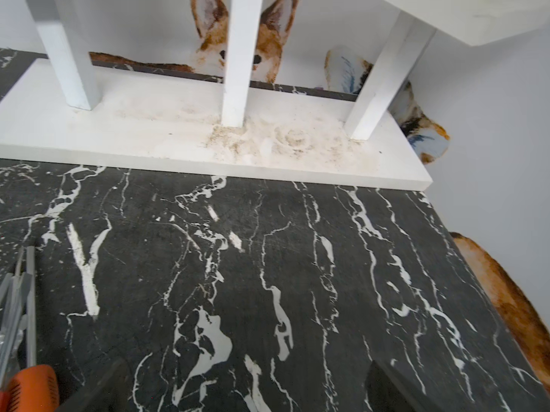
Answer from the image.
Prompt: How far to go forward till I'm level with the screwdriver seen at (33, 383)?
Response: 0.023 m

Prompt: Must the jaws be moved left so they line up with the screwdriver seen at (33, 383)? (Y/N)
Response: Y

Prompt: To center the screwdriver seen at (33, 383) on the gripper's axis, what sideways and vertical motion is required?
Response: left: 0.115 m, then down: 0.040 m

